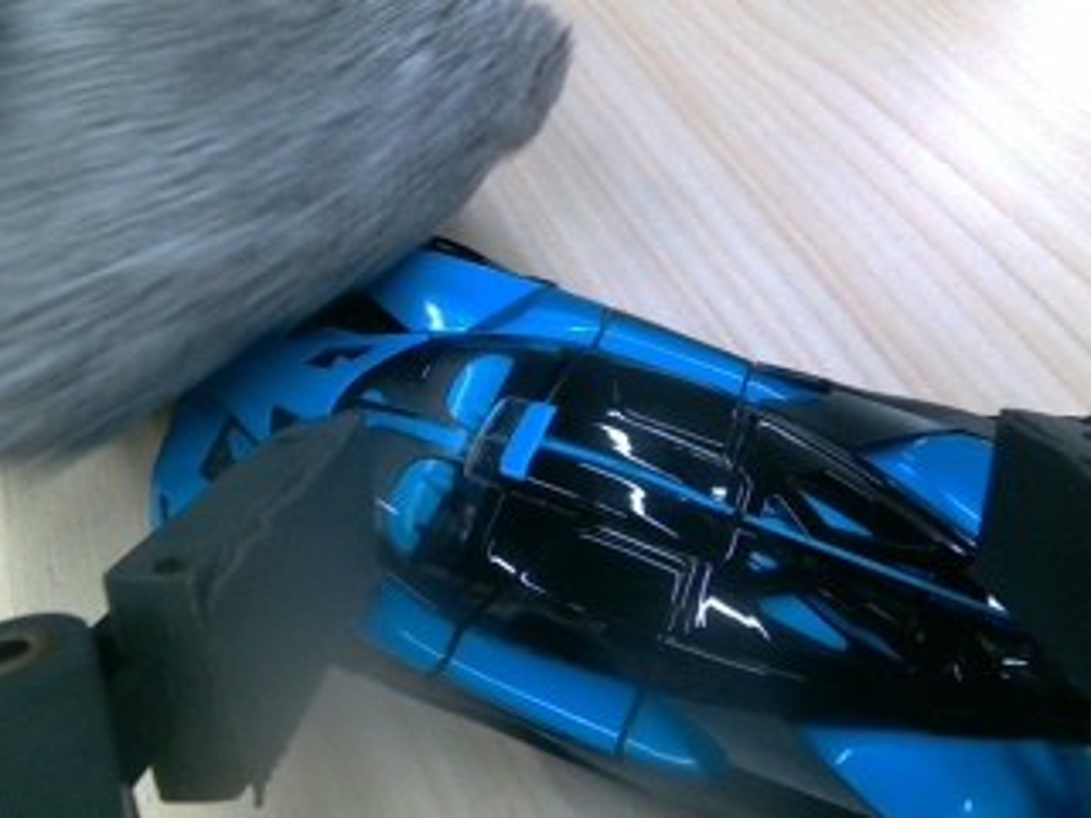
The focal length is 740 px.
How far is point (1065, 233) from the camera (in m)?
0.167
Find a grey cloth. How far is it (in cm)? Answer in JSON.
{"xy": [175, 161], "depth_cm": 9.5}
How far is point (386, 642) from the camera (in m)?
0.096
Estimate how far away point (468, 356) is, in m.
0.115
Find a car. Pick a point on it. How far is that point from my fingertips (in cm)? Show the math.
Where the fingertips would meet: at (671, 451), depth ≈ 11.2 cm
Car: at (680, 594), depth ≈ 9.5 cm
Forward = object depth - fingertip depth = 9.5 - 11.2 = -1.7 cm
Right of the fingertips ≈ 0.0 cm
Down from the fingertips ≈ 1.7 cm
Total distance = sqrt(forward^2 + right^2 + down^2) = sqrt((-1.7)^2 + 0.0^2 + 1.7^2) = 2.4 cm
